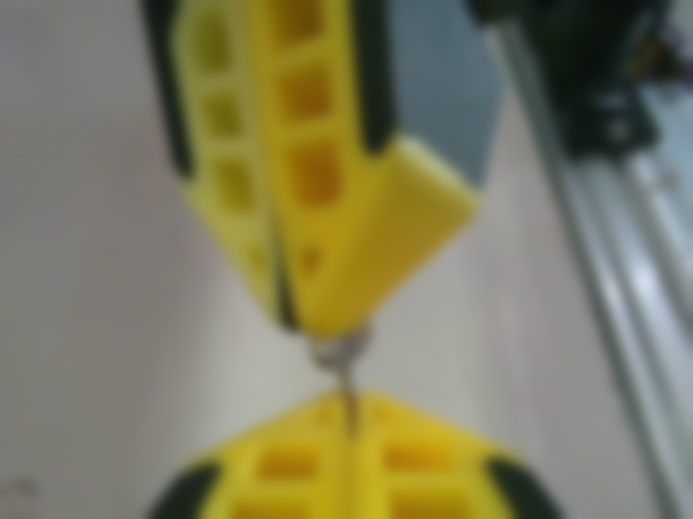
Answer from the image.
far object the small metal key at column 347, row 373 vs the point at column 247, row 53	the small metal key at column 347, row 373
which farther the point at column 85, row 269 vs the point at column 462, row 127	the point at column 85, row 269
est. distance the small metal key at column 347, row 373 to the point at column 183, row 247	0.228 meters
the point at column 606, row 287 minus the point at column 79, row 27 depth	-0.148 meters
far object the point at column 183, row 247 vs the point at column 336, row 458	the point at column 183, row 247
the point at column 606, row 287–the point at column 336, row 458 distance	0.259 meters
